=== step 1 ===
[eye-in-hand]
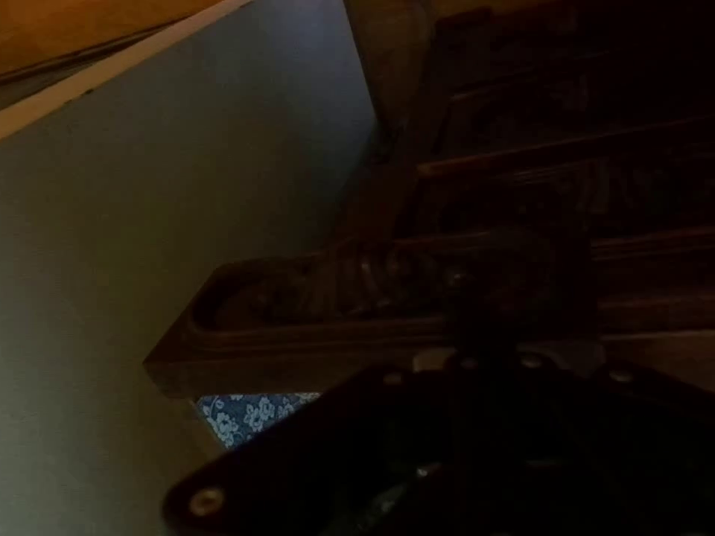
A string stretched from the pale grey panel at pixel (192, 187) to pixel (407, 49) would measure 64.7cm.
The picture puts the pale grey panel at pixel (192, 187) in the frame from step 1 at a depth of 56.5cm.
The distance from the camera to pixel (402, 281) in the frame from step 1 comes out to 20.5cm.
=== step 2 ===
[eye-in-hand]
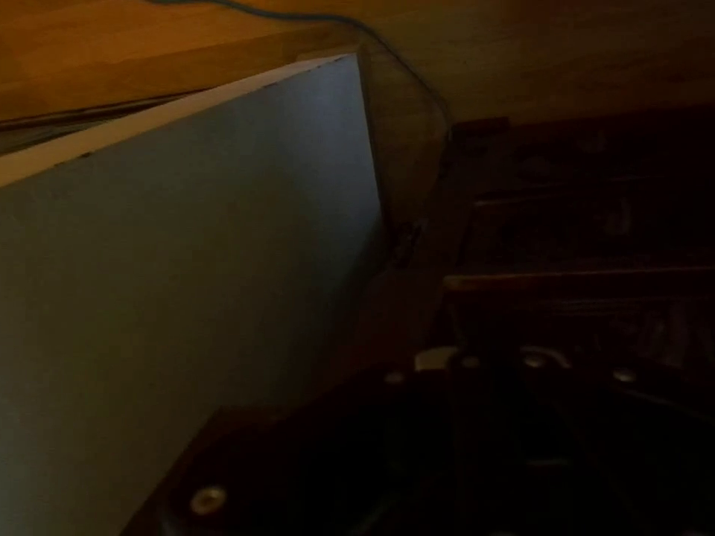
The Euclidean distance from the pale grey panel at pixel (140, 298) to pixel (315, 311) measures 35.8cm.
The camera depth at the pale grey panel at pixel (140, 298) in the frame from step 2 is 44.2cm.
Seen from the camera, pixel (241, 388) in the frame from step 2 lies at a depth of 58.3cm.
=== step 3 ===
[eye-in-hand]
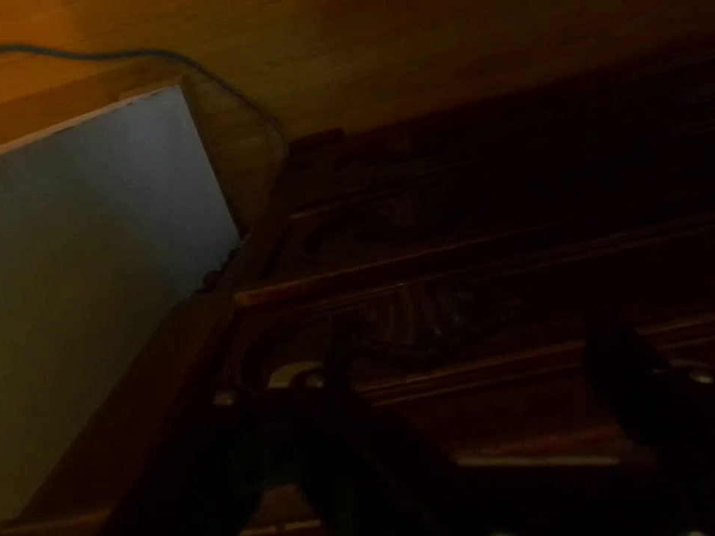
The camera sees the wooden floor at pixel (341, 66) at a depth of 97.6cm.
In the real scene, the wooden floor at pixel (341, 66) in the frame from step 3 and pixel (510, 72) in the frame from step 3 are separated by 29.8cm, point to point.
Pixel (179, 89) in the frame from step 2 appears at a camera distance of 111.2cm.
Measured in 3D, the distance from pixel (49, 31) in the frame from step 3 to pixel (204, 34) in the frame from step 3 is 27.5cm.
